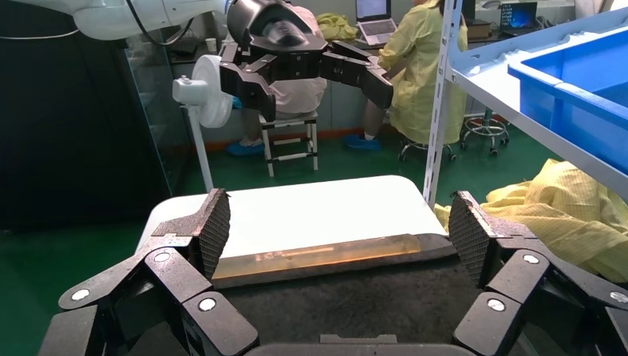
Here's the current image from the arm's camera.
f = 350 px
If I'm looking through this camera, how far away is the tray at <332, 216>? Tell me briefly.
From where the picture was taken, the tray at <332, 216> is about 0.71 metres away.
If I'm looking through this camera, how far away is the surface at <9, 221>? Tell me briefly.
From where the picture was taken, the surface at <9, 221> is about 1.83 metres away.
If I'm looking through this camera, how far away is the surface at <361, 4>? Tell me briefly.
From where the picture was taken, the surface at <361, 4> is about 2.58 metres away.
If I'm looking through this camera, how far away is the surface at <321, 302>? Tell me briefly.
From where the picture was taken, the surface at <321, 302> is about 0.50 metres away.
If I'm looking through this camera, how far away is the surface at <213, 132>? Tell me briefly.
From where the picture was taken, the surface at <213, 132> is about 2.68 metres away.
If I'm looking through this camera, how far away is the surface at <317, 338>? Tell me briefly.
From where the picture was taken, the surface at <317, 338> is about 0.45 metres away.
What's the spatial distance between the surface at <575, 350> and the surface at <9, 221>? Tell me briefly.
Going straight from the surface at <575, 350> to the surface at <9, 221> covers 2.41 metres.
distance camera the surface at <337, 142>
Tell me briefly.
The surface at <337, 142> appears at a camera distance of 2.76 metres.
